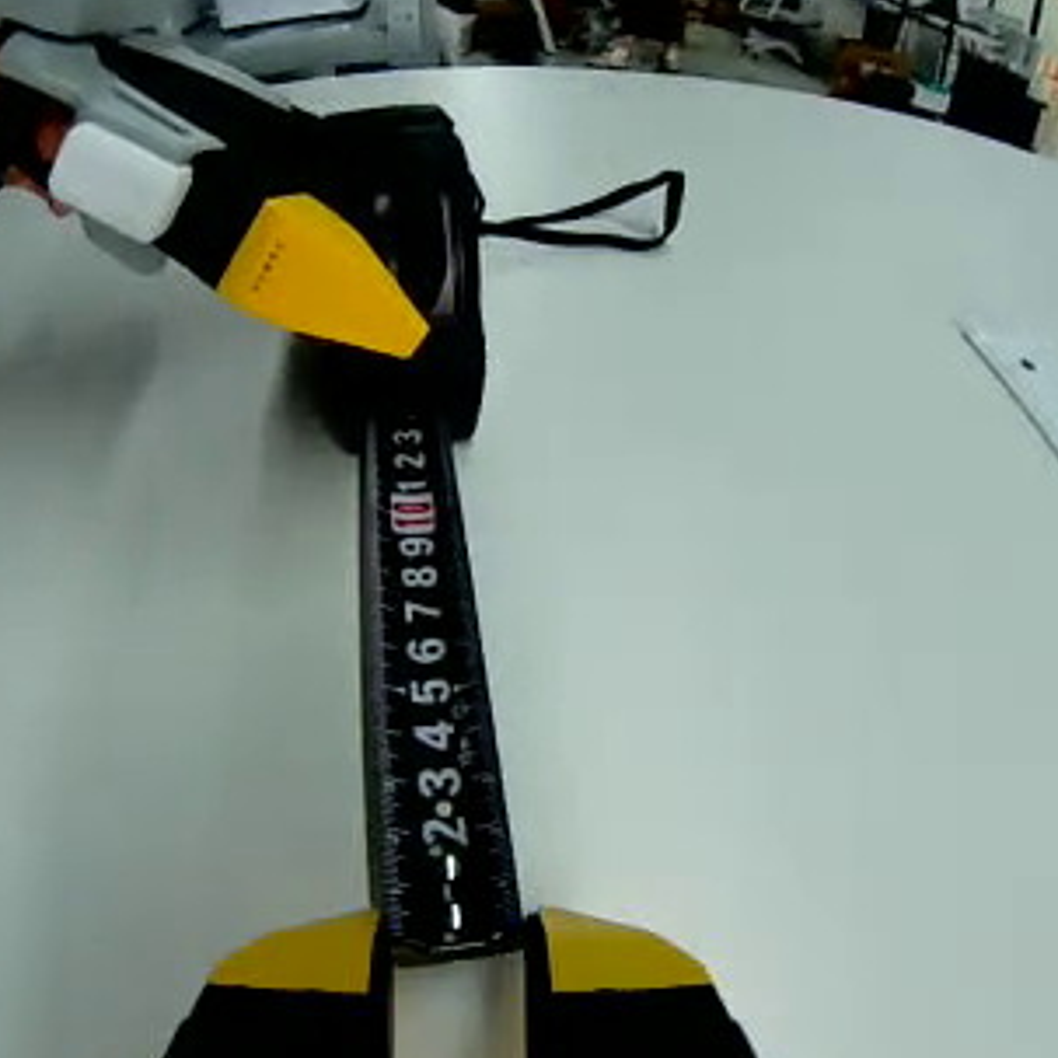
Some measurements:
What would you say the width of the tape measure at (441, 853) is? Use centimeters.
I'd say 2.4 cm.
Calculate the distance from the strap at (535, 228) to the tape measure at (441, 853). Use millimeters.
About 265 mm.
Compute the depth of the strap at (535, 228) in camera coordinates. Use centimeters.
The strap at (535, 228) sits about 29.6 cm away.
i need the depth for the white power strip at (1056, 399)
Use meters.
The white power strip at (1056, 399) sits about 0.230 m away.
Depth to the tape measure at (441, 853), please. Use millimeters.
That's 118 mm.
